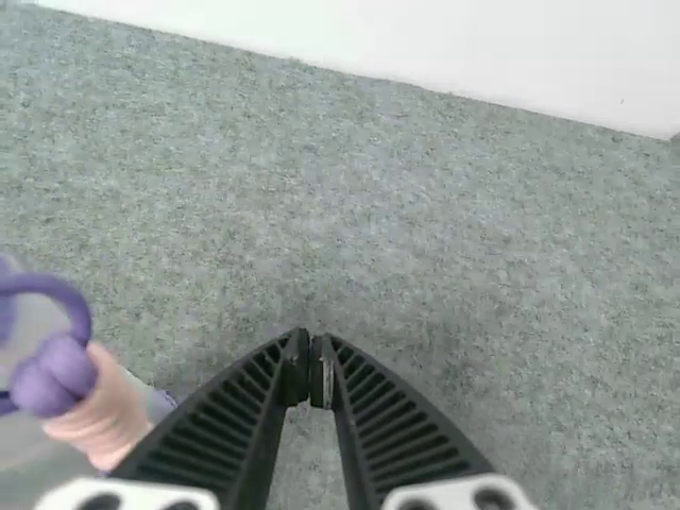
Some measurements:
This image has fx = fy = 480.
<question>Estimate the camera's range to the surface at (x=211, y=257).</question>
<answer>12.0 in or so.</answer>
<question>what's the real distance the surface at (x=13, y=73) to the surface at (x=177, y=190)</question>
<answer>6.1 in or so.</answer>
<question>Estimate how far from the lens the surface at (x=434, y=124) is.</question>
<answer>It's 15.8 in away.</answer>
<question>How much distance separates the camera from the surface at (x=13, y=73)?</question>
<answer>About 13.5 in.</answer>
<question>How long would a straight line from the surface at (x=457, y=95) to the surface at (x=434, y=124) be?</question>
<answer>About 1.9 in.</answer>
